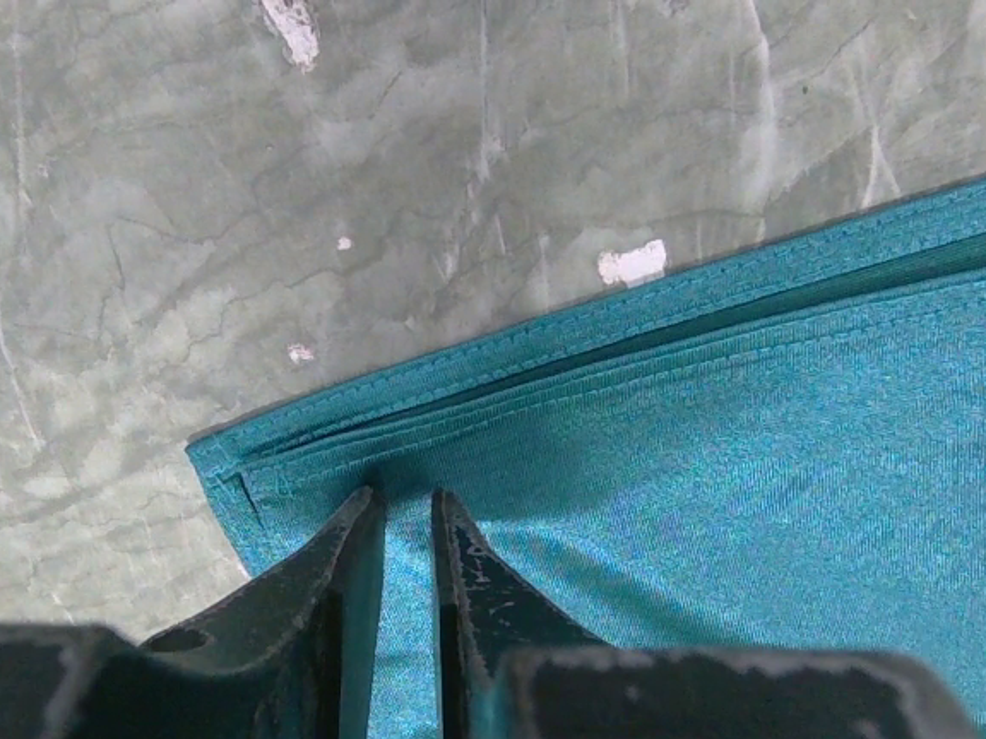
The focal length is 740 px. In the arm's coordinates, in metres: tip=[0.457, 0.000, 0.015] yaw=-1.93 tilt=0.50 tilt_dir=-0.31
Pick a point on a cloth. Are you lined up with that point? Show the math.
Cloth: pixel (812, 449)
Where the gripper would land: (405, 497)
Error right in the picture ≈ 0.078 m
Error up in the picture ≈ 0.013 m
Picture right, in the arm's axes = (cos(yaw), sin(yaw)) = (cos(-1.93), sin(-1.93)) = (-0.352, -0.936)
Picture up, in the arm's axes = (-sin(yaw), cos(yaw)) = (0.936, -0.352)
Move = error right * picture right + error up * picture up = 0.078 * (-0.352, -0.936) + 0.013 * (0.936, -0.352) = (-0.015, -0.078) m
New position = tip + move = (0.457, 0.000) + (-0.015, -0.078) = (0.442, -0.078) m
Distance to move = sqrt((-0.015)^2 + (-0.078)^2) = 0.079 m
Lined up (within 0.02 m)? 0.079 >= 0.02, so no
